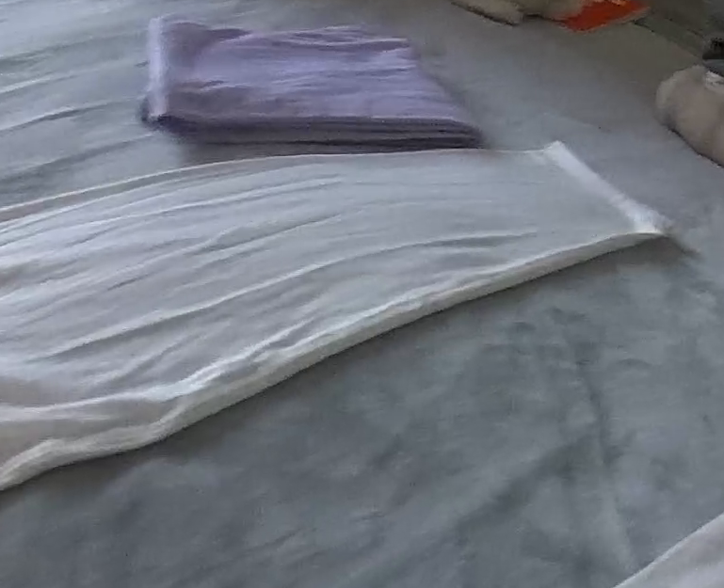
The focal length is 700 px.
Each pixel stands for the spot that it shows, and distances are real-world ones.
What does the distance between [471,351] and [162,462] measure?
4.69 inches

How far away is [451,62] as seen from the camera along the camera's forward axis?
55.3cm

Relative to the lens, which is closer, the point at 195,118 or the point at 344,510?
the point at 344,510

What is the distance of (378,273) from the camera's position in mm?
281

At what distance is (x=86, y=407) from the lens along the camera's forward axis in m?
0.203

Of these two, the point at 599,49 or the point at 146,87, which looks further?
the point at 599,49

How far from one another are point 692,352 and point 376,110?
215 mm

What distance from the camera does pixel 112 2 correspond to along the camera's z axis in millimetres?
566

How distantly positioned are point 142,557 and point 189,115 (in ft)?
0.798

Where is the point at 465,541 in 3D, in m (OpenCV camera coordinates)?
(0.029, 0.070, 0.190)

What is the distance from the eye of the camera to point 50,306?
0.238m

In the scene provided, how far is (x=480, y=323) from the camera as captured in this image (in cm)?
27.0

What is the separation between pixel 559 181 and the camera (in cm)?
39.0

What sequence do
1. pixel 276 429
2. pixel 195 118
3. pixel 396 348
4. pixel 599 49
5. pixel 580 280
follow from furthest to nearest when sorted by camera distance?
pixel 599 49
pixel 195 118
pixel 580 280
pixel 396 348
pixel 276 429

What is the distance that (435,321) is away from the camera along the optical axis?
267 mm

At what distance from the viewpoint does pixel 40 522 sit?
17.0 cm

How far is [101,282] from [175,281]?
2.8cm

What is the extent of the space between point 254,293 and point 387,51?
29.2cm

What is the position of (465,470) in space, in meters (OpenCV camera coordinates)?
(0.032, 0.054, 0.211)

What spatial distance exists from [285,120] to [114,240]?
0.128 metres

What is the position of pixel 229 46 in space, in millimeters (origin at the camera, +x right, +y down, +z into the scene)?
(-88, -164, 437)

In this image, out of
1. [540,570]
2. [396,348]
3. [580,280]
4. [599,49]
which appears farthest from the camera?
[599,49]

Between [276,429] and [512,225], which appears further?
[512,225]
